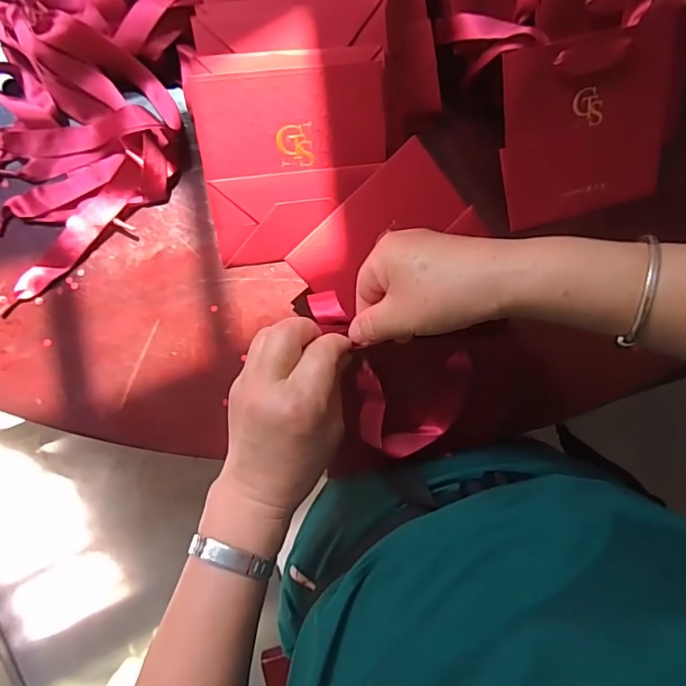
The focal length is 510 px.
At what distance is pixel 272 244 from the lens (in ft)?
1.342

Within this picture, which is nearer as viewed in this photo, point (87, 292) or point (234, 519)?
point (234, 519)

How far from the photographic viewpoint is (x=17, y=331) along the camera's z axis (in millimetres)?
396

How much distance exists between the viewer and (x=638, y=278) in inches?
9.40

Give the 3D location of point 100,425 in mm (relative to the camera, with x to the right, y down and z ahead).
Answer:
(-192, 66, 401)

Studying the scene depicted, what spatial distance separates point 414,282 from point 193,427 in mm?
232

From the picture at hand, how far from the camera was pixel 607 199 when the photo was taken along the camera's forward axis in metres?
0.452

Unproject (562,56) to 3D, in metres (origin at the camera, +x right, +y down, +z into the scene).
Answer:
(0.167, -0.217, 0.384)

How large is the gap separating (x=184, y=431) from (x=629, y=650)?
32.3 cm

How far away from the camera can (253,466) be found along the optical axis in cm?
30.4

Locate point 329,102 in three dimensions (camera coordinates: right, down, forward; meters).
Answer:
(-0.010, -0.176, 0.371)

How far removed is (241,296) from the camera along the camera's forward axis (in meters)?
0.415

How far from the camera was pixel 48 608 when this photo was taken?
48.49 inches

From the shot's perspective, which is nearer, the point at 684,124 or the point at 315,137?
the point at 315,137

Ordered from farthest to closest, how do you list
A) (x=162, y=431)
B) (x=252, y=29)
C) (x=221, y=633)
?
1. (x=162, y=431)
2. (x=252, y=29)
3. (x=221, y=633)

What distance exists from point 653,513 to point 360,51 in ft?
1.204

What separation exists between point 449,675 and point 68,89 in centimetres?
47.7

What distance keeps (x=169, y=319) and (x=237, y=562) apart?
20.1cm

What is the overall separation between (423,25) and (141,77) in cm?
23.1

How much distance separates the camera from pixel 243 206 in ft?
1.288

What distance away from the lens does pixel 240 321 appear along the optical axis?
415 millimetres

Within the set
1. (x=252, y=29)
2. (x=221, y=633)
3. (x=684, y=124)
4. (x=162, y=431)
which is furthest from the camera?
(x=684, y=124)
